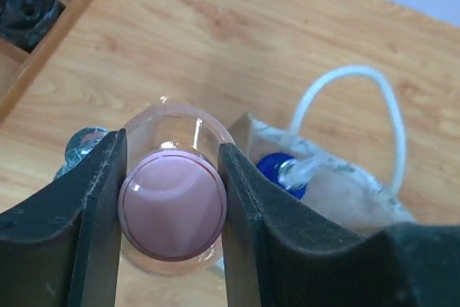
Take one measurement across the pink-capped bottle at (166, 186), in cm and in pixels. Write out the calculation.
Physical size ≈ 2.7 cm
Endpoints: (124, 182), (224, 192)
Size in pixels = √((224 - 124)² + (192 - 182)²) = 100 px
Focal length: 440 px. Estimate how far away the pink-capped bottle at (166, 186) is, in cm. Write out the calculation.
Depth = focal length × physical size / size in pixels = 440 × 2.7 / 100 = 11.9 cm
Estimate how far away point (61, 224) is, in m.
0.07
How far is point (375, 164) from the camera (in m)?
0.62
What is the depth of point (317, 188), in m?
0.51
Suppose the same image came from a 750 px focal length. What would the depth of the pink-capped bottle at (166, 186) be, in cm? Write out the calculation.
Depth = focal length × physical size / size in pixels = 750 × 2.7 / 100 = 20.3 cm
